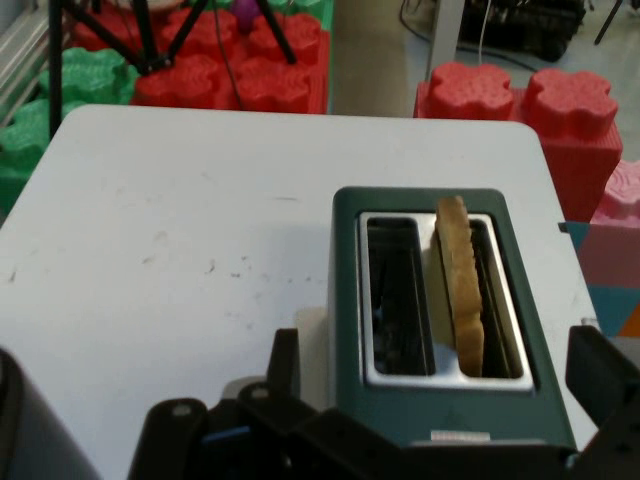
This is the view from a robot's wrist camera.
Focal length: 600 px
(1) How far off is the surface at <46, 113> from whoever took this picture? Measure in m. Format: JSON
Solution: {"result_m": 0.876}
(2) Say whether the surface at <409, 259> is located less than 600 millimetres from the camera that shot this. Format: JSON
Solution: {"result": true}
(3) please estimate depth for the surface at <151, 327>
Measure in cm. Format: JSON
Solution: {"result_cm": 55.3}
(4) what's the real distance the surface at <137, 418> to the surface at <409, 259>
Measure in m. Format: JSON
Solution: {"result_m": 0.253}
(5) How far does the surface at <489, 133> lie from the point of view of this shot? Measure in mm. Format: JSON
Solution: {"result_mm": 765}
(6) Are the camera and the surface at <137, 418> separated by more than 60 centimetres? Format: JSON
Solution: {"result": false}
